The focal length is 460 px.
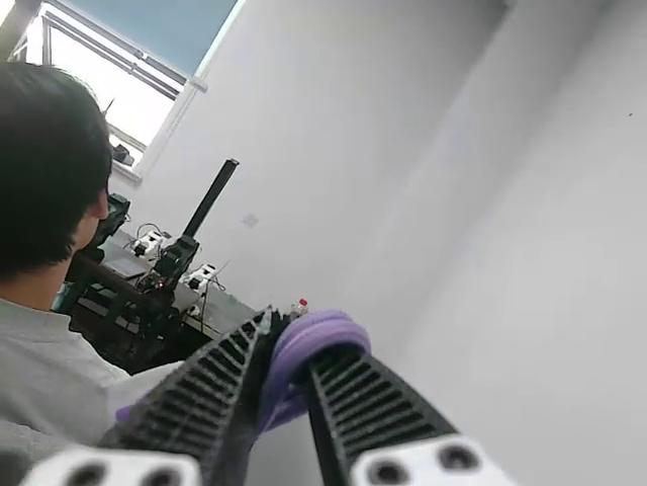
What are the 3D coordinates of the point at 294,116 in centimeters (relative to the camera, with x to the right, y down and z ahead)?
(-11.3, -61.0, 229.9)

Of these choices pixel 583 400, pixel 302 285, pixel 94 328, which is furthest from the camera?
pixel 302 285

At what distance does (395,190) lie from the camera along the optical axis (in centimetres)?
228.6

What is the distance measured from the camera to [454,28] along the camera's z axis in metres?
2.318

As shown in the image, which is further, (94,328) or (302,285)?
(302,285)

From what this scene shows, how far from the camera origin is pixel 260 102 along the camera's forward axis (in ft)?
7.546

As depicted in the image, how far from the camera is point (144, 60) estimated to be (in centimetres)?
237.9

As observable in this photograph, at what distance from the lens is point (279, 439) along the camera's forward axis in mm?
1855

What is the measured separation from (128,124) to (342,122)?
1107mm

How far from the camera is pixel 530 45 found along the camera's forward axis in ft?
6.065

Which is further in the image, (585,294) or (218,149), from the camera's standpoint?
(218,149)

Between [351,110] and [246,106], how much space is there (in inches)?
20.76

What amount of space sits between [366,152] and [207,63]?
3.024 ft

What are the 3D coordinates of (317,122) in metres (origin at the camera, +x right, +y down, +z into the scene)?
(0.003, -0.584, 2.297)

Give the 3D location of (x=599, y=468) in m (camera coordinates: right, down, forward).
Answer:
(0.488, 0.396, 0.789)

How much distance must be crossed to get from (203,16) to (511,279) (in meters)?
2.003

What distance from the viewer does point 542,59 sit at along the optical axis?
6.010 feet

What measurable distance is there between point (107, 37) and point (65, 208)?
221.9 centimetres

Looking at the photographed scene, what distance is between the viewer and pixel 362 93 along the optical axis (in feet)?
7.565

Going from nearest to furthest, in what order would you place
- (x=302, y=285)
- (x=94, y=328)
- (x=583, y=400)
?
(x=583, y=400)
(x=94, y=328)
(x=302, y=285)

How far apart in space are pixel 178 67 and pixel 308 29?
0.696 m

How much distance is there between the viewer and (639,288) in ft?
3.020
